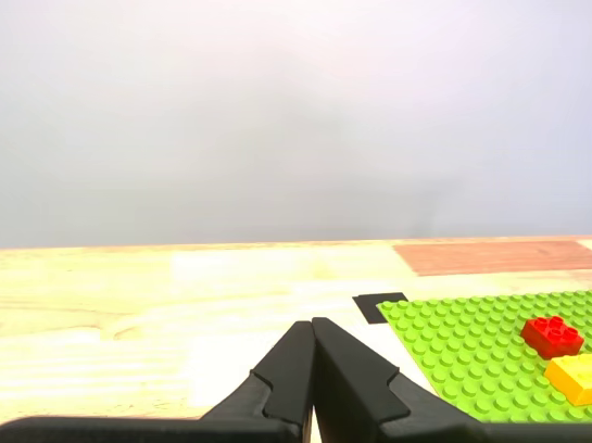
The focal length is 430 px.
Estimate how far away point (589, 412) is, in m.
0.302
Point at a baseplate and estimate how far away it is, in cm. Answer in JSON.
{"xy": [465, 342], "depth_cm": 36.4}
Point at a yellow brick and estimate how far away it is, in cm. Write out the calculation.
Position in the image: (589, 379)
Edges: (581, 354), (586, 404)
Size in the image = √((586 − 581)² + (404 − 354)²) = 50 px
Physical size ≈ 3.8 cm
Depth = focal length × physical size ÷ size in the image = 430 × 3.8 ÷ 50 = 32.7 cm
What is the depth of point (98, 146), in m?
0.656
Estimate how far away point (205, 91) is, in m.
0.641
